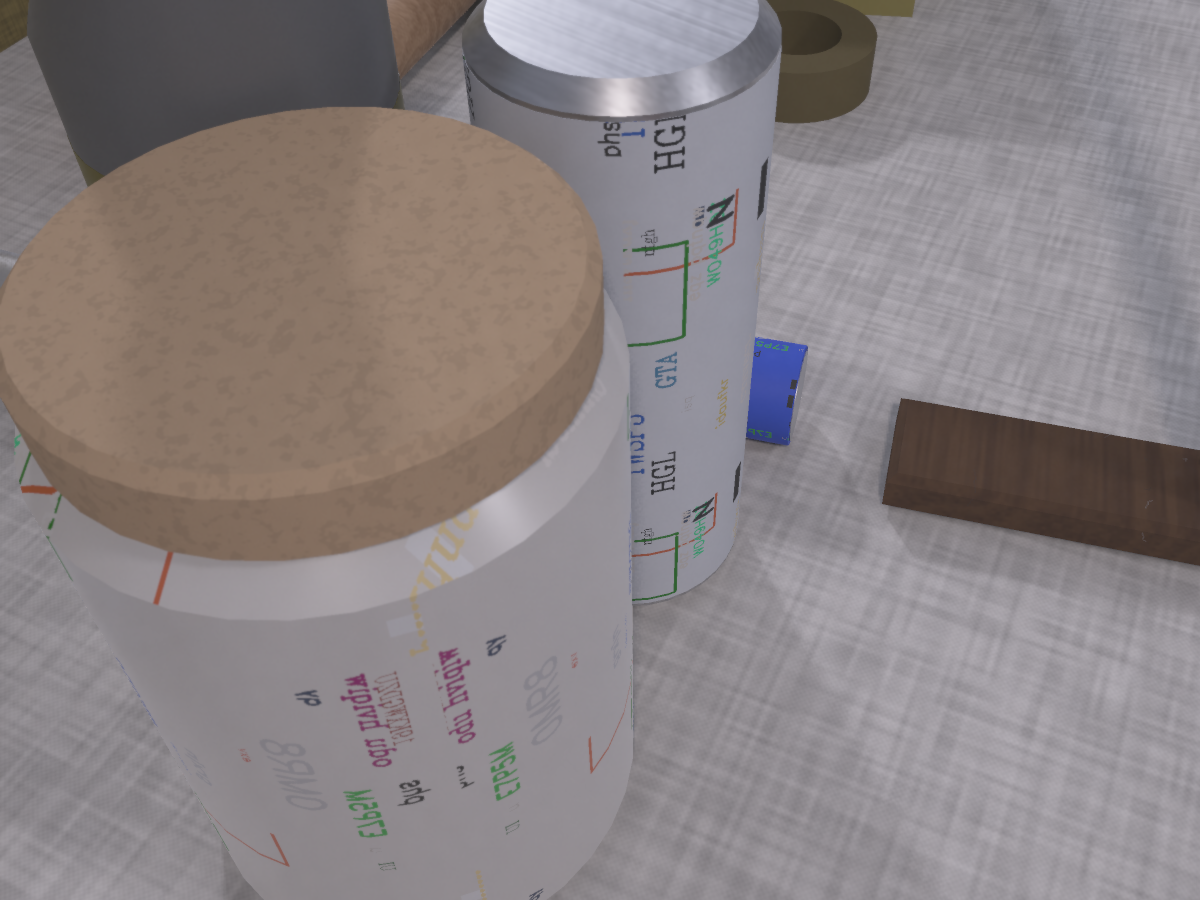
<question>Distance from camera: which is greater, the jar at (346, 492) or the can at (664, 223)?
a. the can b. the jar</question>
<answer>a. the can</answer>
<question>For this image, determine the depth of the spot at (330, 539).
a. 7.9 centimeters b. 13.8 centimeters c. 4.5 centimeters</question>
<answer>b. 13.8 centimeters</answer>
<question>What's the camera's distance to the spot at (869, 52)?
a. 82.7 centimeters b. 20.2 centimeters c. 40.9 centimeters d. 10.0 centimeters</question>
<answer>c. 40.9 centimeters</answer>
